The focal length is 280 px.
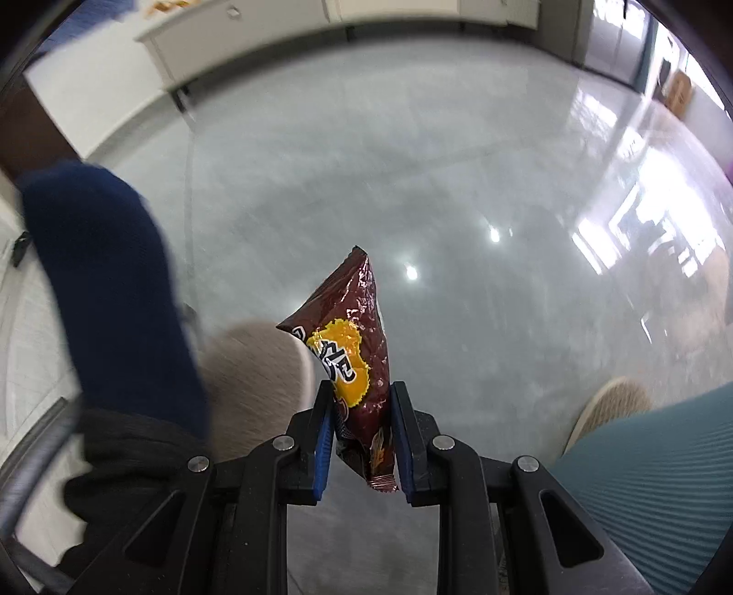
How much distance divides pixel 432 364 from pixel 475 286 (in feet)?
0.300

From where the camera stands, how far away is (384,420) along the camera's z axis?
10.2 cm

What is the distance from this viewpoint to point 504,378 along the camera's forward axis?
0.226 m

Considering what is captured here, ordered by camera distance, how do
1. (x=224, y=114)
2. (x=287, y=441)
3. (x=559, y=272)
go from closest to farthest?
(x=287, y=441)
(x=559, y=272)
(x=224, y=114)

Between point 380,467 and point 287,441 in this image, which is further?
point 380,467

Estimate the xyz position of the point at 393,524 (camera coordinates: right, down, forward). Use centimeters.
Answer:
(2.7, 17.2, 18.9)

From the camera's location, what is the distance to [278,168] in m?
0.364

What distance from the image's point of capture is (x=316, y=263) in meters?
0.289

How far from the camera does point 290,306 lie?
27.3cm

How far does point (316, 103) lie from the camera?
0.448m

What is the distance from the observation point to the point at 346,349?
10.0 centimetres

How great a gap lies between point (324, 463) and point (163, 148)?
0.817 metres

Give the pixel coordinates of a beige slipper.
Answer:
[257,366]

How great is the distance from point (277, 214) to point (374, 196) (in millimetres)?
122

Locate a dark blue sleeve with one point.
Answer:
[106, 284]

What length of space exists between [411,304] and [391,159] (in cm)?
22.5

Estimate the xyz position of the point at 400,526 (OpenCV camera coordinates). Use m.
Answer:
(0.032, 0.173, 0.188)

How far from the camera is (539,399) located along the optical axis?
0.702ft

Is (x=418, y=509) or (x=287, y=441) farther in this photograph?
(x=418, y=509)
